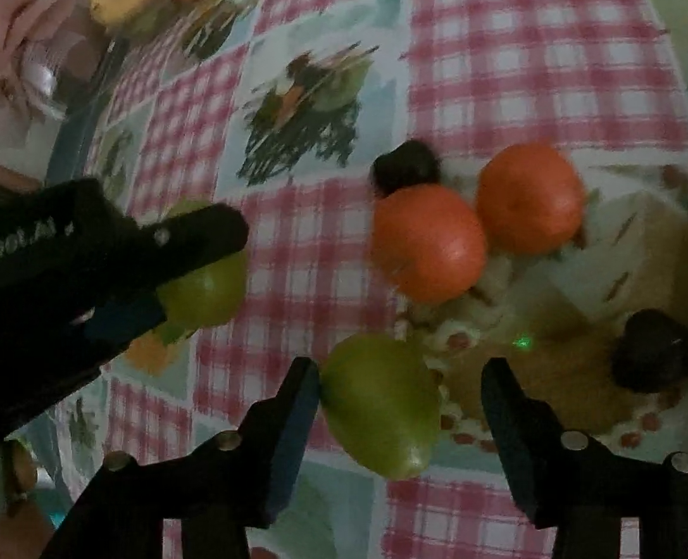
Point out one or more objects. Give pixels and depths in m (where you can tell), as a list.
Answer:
- pink flower vase [6,42]
- green mango [382,406]: 0.100 m

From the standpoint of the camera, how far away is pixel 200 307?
13.6 centimetres

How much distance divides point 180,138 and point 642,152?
0.285 metres

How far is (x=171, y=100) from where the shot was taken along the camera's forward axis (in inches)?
11.08

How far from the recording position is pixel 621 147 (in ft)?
0.364

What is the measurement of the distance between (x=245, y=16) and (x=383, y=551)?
1.162ft

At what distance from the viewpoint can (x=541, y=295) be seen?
123 millimetres

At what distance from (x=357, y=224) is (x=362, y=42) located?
0.346 ft

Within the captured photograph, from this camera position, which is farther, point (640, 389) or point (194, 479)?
point (640, 389)

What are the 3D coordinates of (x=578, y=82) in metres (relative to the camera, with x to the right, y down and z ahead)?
(0.093, -0.080, 0.121)

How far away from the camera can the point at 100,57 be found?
1.470 ft

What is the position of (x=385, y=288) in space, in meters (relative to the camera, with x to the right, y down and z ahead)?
(0.016, 0.004, 0.156)

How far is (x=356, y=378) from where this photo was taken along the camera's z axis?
0.104 m

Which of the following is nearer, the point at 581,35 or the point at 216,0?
the point at 581,35

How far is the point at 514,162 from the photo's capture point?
107 mm

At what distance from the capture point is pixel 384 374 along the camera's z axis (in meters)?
0.103

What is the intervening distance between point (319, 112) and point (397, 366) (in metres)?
0.142

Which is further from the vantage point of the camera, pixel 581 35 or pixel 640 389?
pixel 581 35
